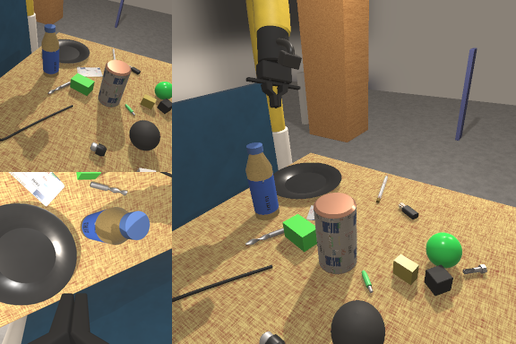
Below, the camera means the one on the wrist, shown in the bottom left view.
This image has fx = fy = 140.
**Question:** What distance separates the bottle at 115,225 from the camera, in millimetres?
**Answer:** 163 millimetres from the camera.

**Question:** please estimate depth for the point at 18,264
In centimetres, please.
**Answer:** The point at 18,264 sits about 27.3 centimetres away.

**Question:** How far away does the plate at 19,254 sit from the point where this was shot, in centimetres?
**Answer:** 26.9 centimetres.

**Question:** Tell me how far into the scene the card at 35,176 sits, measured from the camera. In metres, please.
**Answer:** It's about 0.254 metres away.

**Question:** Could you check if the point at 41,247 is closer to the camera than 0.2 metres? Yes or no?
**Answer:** no

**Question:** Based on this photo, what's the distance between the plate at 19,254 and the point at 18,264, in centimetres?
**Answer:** Around 1.9 centimetres.

